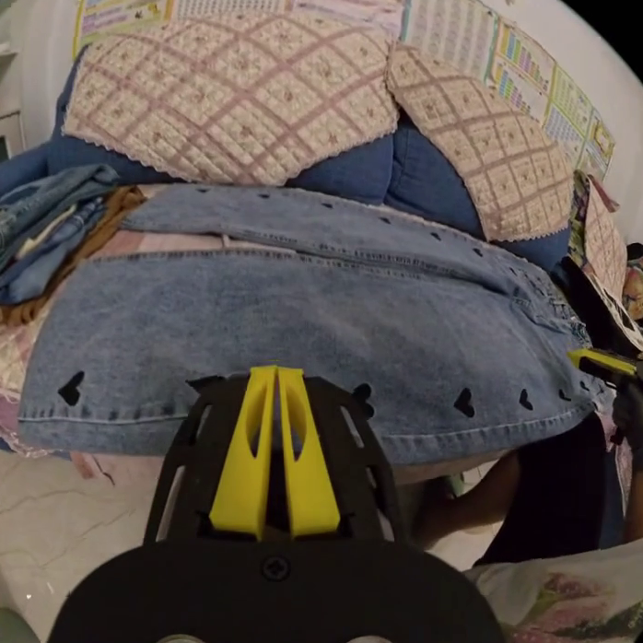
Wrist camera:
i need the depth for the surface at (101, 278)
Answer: 37.7 cm
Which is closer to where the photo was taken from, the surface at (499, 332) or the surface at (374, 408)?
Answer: the surface at (374, 408)
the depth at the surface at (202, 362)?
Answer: 30.8 cm
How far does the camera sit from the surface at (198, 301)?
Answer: 38.1 cm
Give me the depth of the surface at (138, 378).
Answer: 26.7 cm
